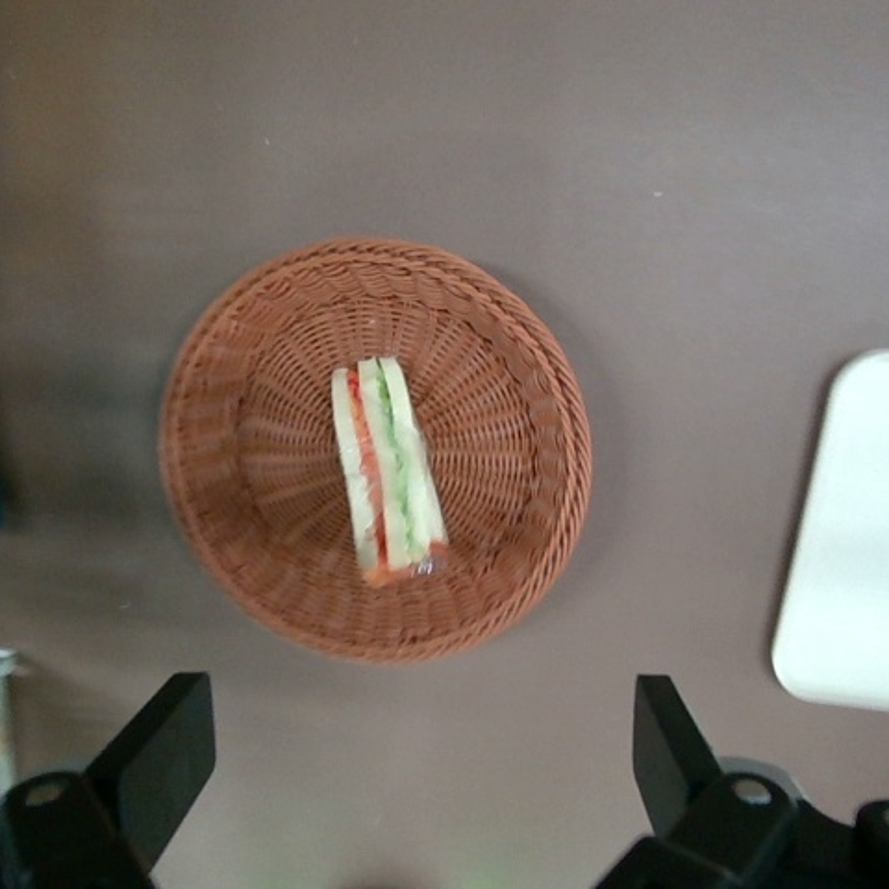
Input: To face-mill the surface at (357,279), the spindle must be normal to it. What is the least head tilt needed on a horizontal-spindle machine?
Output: 33°.
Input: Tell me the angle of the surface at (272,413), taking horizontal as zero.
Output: 4°.
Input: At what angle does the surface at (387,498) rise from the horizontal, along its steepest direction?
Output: 34°.
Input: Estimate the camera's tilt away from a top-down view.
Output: 15°.
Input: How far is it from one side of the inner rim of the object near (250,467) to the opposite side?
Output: 272 millimetres.
